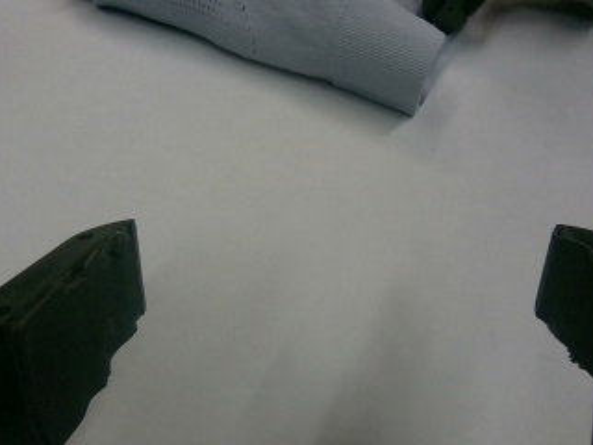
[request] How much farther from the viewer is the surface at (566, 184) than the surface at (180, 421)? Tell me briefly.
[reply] Approximately 8.0 centimeters.
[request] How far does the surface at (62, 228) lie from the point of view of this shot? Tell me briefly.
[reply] Estimated at 17.2 centimeters.
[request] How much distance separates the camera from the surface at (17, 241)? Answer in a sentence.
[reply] The depth is 16.7 centimeters.
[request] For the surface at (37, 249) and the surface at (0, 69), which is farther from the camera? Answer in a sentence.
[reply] I think the surface at (0, 69).
